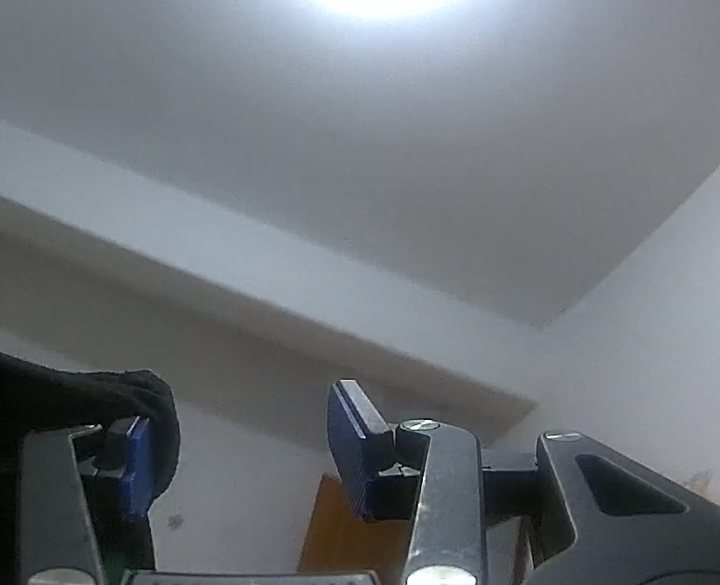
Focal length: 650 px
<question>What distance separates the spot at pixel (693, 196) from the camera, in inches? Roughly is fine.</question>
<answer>About 77 inches.</answer>
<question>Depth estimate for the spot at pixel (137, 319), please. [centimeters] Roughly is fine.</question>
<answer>I'd say 262 centimeters.</answer>
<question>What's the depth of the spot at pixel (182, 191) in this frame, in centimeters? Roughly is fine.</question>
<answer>Approximately 222 centimeters.</answer>
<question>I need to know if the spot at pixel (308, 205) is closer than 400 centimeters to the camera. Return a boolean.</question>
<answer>true</answer>
